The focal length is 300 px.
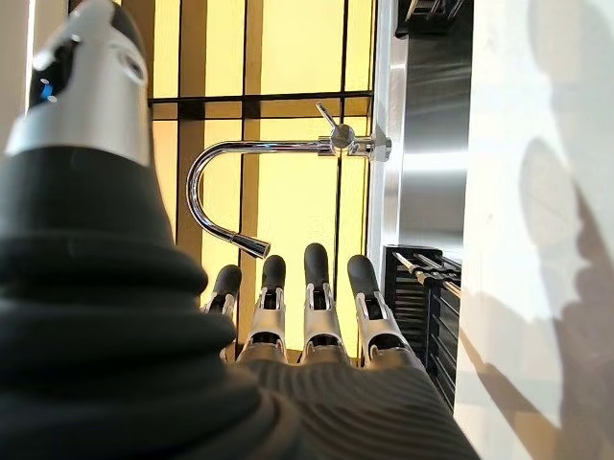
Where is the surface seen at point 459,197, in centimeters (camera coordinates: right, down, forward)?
(26.0, -2.3, 46.2)

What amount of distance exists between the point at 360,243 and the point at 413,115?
0.931ft

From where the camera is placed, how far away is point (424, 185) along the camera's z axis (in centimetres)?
47.6

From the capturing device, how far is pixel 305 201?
0.676 metres

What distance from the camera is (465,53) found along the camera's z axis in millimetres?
454

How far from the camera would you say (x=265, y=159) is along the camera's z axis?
0.691 meters

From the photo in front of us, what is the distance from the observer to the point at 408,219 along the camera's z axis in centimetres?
48.8

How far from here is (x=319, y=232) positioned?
671mm

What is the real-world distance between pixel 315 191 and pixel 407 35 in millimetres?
326

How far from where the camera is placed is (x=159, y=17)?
0.794 metres

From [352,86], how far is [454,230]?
37.5cm

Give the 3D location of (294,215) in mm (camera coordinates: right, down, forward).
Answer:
(14, 5, 681)

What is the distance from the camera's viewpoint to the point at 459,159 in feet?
1.506

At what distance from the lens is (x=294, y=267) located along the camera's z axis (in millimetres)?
690

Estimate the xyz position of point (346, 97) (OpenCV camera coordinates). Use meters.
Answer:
(0.128, -0.251, 0.653)
